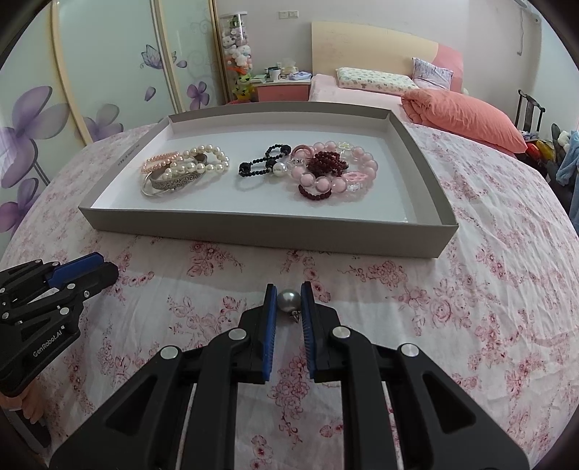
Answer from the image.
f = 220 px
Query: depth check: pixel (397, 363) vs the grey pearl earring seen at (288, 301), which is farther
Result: The grey pearl earring seen at (288, 301), by depth.
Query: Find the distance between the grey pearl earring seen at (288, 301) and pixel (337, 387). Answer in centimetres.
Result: Around 5.5 centimetres, point to point.
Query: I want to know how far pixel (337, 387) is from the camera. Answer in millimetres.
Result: 93 millimetres from the camera.
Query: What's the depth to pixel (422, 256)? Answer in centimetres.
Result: Its depth is about 13.5 centimetres.
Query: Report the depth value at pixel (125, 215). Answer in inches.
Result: Roughly 5.6 inches from the viewpoint.
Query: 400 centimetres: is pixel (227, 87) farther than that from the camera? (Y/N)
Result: N
